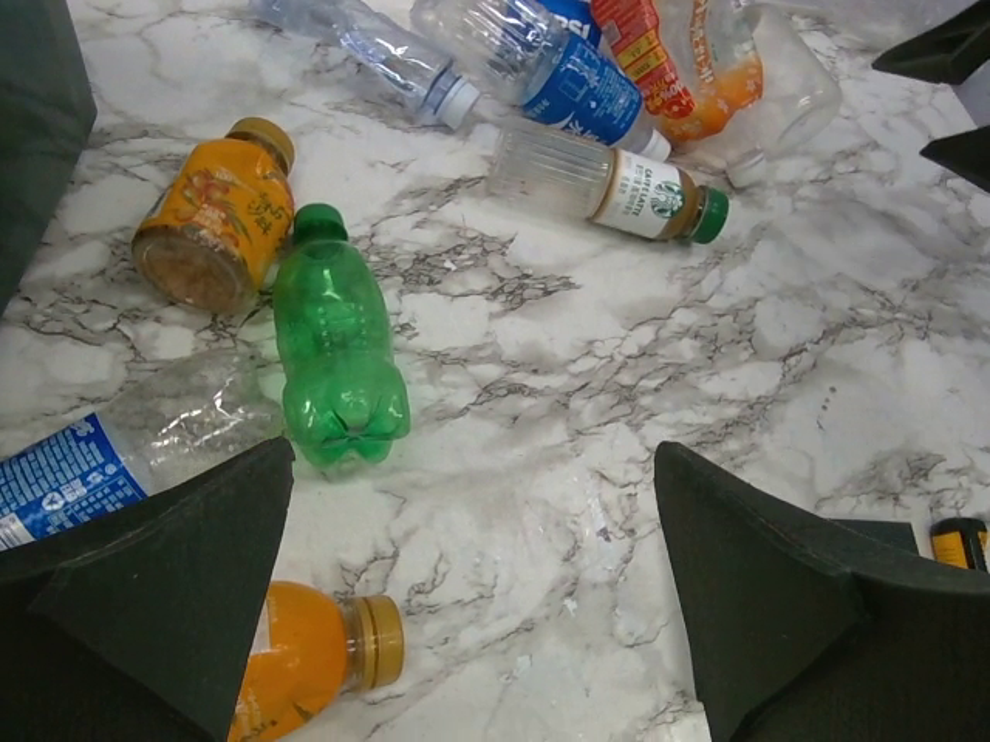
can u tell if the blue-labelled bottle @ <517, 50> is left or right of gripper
Right

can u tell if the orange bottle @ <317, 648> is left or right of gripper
Left

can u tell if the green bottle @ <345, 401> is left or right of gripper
Left

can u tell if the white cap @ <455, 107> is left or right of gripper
Left

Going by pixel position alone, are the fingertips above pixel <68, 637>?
Yes

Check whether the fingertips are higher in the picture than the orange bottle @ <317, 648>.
Yes

